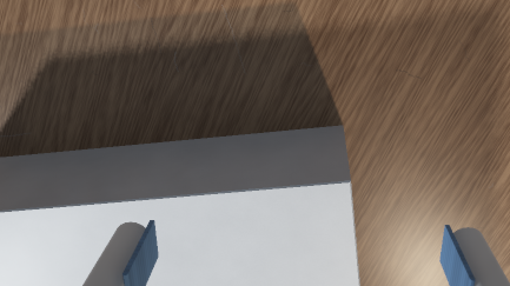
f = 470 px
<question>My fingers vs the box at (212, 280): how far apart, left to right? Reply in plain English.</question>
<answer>To line the gripper up with the box at (212, 280), it needs to move 52 mm to the left.</answer>
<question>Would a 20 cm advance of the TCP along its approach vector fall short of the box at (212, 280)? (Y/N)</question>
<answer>N</answer>
